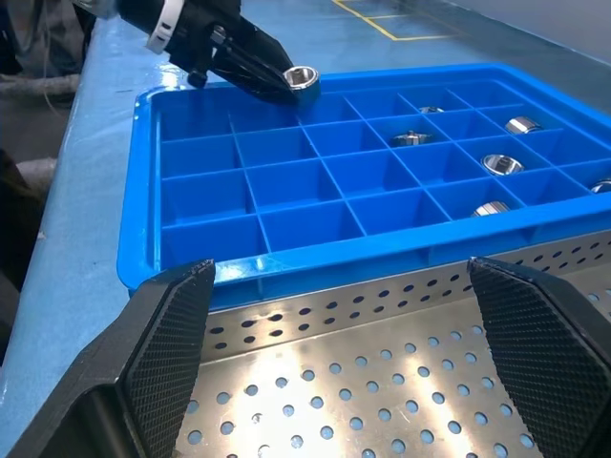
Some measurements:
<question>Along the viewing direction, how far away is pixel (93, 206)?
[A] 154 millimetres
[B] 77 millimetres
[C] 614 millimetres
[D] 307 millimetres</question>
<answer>D</answer>
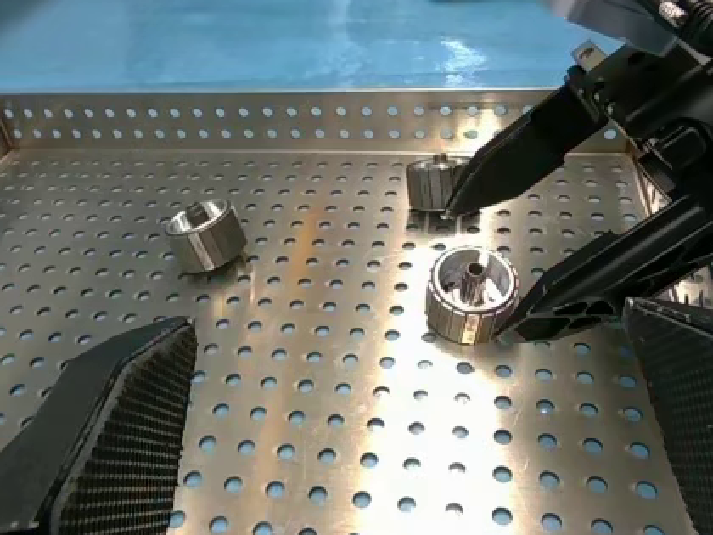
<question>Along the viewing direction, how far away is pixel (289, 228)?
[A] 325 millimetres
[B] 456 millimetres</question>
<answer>A</answer>
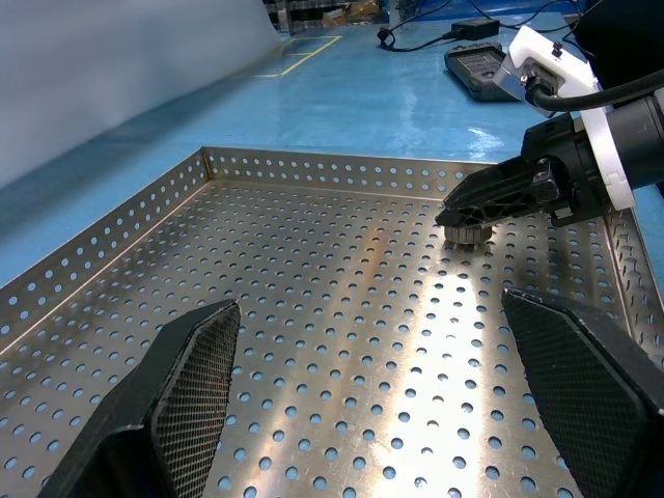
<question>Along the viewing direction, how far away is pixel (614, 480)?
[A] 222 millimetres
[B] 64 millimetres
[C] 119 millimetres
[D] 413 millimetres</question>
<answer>B</answer>
